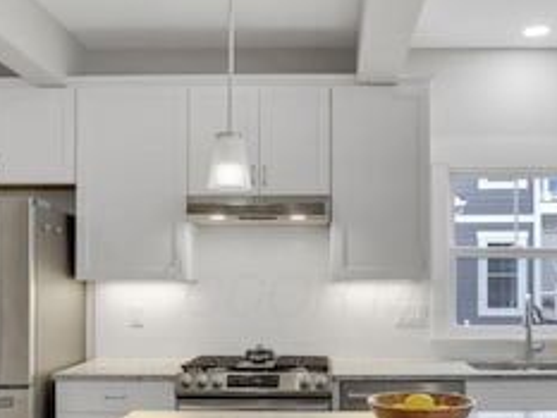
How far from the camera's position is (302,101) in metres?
4.33

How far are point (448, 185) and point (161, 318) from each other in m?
1.87

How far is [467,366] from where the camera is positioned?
402 centimetres

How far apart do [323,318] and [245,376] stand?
2.73 feet

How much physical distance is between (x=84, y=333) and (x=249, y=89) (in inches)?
67.3

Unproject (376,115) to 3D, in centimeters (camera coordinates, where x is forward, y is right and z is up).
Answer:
(428, 55, 50)

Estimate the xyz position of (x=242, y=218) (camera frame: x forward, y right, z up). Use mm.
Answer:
(4141, -181, -62)

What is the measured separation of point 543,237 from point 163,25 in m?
2.47

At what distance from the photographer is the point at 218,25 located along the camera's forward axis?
432 cm

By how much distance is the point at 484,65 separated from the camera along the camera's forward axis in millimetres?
4581

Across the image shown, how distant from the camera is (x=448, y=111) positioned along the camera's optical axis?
456cm

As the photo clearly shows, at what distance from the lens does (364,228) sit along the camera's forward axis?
4228 mm

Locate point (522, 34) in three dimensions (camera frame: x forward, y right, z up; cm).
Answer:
(433, 136, 96)

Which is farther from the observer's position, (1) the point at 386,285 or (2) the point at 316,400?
(1) the point at 386,285

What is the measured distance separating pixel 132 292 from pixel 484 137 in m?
2.26

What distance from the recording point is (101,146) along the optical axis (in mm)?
4396

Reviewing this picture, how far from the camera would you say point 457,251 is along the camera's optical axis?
4494 millimetres

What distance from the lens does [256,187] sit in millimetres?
4308

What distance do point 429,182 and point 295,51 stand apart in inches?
45.9

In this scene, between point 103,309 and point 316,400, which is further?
point 103,309
